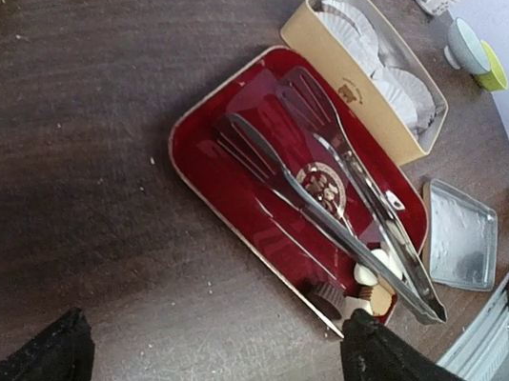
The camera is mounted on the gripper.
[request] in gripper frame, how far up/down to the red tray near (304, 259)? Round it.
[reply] Move 3in down.
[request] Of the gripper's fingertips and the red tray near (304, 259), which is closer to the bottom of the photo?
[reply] The gripper's fingertips are nearer the bottom of the photo than the red tray near (304, 259).
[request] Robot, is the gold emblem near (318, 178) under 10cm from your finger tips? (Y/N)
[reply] N
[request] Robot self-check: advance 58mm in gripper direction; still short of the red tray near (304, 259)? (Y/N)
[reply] Y
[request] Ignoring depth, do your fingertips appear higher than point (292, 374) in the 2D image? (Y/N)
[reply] Y.
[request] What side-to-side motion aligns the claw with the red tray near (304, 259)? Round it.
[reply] Looks like 3in to the right.
